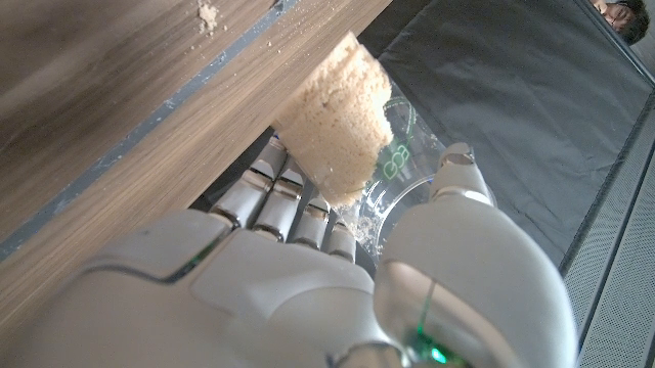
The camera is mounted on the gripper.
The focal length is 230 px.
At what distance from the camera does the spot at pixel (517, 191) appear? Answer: The spot at pixel (517, 191) sits about 67.2 centimeters away.
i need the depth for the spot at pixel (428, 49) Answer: I'd estimate 64.2 centimeters.
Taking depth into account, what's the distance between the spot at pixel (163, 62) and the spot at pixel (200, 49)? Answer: Close to 3.4 centimeters.
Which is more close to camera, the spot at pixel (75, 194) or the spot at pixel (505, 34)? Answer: the spot at pixel (75, 194)
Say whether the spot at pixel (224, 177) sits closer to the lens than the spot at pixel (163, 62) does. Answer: no
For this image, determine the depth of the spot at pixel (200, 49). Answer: The depth is 19.8 centimeters.
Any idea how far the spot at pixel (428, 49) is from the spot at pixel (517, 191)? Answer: Around 46.3 centimeters, point to point.
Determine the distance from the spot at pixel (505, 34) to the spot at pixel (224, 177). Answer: approx 90.8 centimeters
